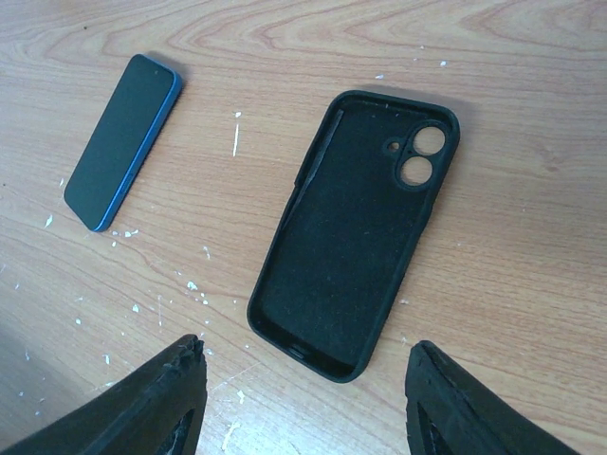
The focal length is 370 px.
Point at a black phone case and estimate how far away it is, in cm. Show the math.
Pixel: (353, 222)
Opposite edges: (295, 358), (403, 99)
Apparent span = sqrt((403 - 295)^2 + (358 - 99)^2) = 281 px
Real span ≈ 15.2 cm
Distance = focal length * real span / apparent span = 370 * 15.2 / 281 = 20.0 cm
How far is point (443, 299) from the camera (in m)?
0.181
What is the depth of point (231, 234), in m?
0.246
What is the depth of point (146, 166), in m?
0.298
